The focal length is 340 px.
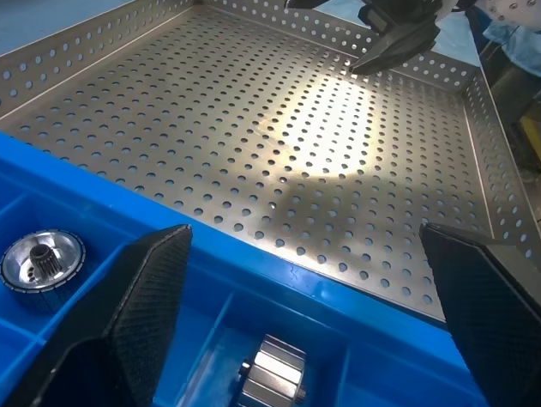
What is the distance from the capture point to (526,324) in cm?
6.0

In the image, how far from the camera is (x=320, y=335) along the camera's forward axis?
0.142 m

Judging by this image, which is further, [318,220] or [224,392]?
[318,220]

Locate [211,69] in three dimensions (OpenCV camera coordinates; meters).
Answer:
(-0.065, -0.146, 0.369)

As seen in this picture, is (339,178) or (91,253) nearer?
(91,253)

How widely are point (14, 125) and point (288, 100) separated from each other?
0.249 m

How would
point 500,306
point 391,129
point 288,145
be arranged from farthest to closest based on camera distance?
point 391,129, point 288,145, point 500,306

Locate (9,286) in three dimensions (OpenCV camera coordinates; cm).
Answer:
(-11.2, 3.5, 14.1)

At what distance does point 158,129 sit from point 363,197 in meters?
0.185

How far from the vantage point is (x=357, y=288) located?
0.215 meters

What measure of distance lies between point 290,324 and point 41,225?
0.134 m

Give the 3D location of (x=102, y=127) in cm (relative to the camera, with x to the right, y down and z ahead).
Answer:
(-14.1, -6.4, 28.1)

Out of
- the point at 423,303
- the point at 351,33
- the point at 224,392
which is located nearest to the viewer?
the point at 224,392

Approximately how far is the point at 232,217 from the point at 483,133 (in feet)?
1.086

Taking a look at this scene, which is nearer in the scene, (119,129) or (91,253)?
(91,253)

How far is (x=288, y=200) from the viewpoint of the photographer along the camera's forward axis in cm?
26.5

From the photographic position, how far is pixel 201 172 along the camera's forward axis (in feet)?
0.873

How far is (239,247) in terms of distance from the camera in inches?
5.50

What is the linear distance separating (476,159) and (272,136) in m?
0.243

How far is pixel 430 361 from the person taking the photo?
0.416 ft

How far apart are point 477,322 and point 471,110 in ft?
1.509

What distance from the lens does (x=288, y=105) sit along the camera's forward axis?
35.6 centimetres

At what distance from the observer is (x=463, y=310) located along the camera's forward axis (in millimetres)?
79
